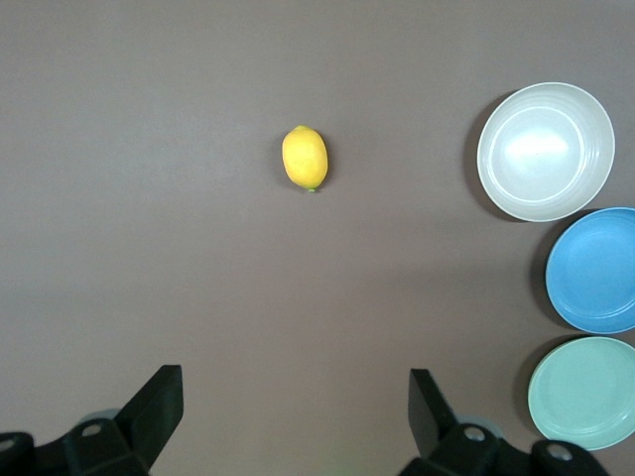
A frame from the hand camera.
**What does the lemon @ column 305, row 159 measure across? Use cm.**
roughly 6.0cm

